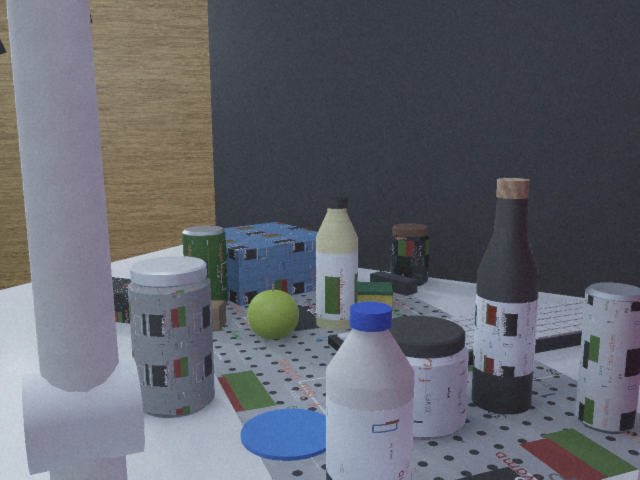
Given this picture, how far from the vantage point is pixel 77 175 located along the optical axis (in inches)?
14.09

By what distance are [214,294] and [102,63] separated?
87.93 inches

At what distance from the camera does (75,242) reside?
0.357 meters

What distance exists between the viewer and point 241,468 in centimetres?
52.7

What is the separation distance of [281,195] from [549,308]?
721mm

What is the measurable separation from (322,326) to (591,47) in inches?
26.55

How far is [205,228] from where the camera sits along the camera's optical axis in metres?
0.970

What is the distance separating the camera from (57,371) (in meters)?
0.359

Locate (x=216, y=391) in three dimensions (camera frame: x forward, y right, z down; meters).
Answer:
(0.676, -0.112, 0.164)

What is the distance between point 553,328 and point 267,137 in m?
0.837

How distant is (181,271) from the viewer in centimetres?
59.2

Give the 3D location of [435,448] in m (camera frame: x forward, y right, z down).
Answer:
(0.557, 0.103, 0.187)

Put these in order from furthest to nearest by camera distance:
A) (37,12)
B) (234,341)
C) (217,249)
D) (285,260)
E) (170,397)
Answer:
(285,260), (217,249), (234,341), (170,397), (37,12)

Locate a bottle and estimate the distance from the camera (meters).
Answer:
(506,308), 0.600 meters

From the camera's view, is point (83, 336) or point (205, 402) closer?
point (83, 336)

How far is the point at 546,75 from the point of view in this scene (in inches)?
43.80

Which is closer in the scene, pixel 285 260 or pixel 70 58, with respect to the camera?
pixel 70 58

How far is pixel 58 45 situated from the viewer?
35.1 cm
